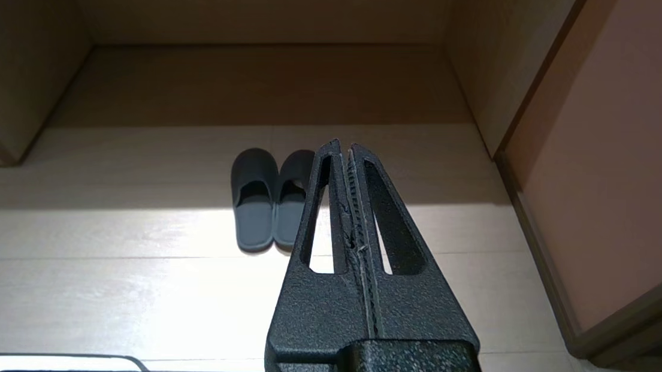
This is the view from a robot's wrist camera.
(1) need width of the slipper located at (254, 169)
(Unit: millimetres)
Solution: 84
